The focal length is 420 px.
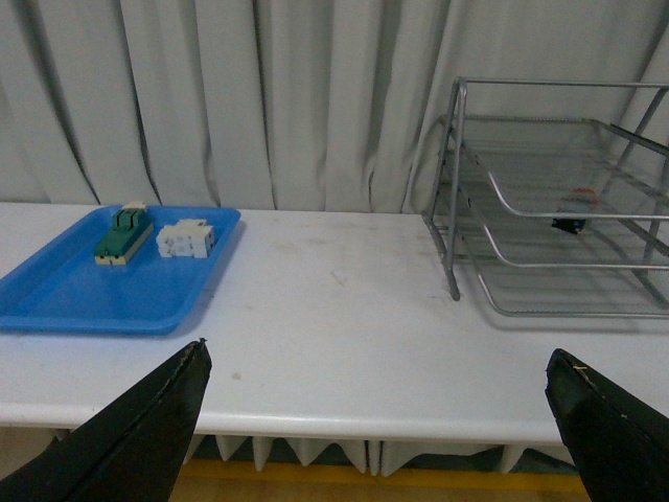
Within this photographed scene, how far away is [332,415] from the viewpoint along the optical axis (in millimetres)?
397

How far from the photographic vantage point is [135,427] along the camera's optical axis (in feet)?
0.23

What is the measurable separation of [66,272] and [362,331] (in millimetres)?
442

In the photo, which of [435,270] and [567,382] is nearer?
[567,382]

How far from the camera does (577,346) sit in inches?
19.09

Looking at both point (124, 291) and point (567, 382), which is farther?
point (124, 291)

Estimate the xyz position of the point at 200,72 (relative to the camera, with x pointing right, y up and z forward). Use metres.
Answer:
(-0.209, 0.288, 0.647)

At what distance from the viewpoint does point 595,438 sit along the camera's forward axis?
0.272 feet

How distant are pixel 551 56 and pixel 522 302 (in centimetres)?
36.5

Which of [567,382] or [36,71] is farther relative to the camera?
[36,71]

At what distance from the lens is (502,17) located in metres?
0.57

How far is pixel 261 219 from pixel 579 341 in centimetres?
52.6

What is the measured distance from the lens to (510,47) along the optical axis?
1.975 feet

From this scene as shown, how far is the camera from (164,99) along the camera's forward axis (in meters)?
0.67

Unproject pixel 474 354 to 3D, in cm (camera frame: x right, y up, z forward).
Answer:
(15.7, -10.9, 46.9)

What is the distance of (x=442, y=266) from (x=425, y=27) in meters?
0.34

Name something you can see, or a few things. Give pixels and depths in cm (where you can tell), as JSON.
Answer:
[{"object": "white block", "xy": [186, 238], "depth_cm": 62.5}, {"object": "rack", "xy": [457, 188], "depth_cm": 55.2}, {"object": "green-topped block", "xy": [123, 235], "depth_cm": 63.9}, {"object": "tray", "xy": [105, 288], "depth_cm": 57.3}, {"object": "button", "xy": [568, 224]}]

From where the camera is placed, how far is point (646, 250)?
633mm
